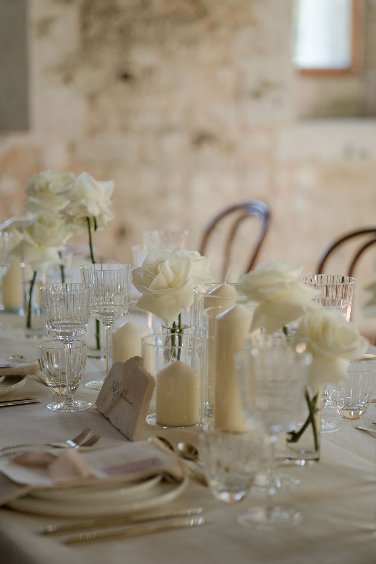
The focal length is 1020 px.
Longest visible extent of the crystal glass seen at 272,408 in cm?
21.5 cm.

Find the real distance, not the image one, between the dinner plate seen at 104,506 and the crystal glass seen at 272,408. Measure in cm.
21.7 cm.

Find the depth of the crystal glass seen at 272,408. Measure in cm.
113.0 cm.

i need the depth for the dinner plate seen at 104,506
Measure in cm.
113.8 cm.

